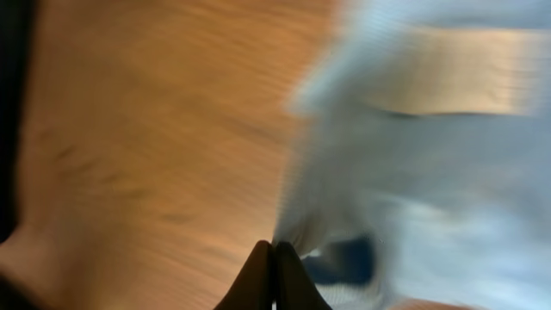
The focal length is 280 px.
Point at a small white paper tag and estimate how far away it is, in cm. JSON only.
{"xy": [466, 70], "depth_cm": 14.1}
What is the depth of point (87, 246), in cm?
27.3
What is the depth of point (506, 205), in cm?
14.1
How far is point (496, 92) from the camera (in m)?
0.137
